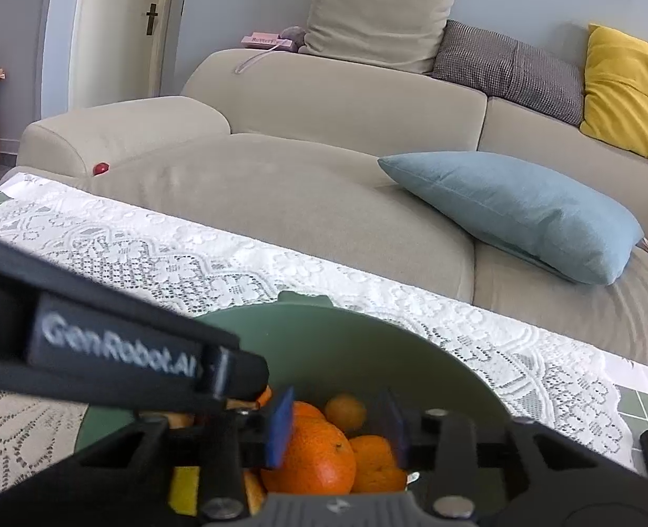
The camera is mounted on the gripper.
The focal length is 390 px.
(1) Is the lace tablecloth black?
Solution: No, it's white.
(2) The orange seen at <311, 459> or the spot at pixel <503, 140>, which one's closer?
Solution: The orange seen at <311, 459>
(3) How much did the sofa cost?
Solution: The photo can't show what the sofa cost.
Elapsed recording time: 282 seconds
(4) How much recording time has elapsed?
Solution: 282 seconds
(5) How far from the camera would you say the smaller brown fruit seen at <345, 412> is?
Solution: Approx. 21.9 cm
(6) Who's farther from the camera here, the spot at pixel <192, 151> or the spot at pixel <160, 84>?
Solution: The spot at pixel <160, 84>
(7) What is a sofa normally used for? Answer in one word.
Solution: Sitting
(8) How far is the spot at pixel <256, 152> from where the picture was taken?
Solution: Approx. 82.1 cm
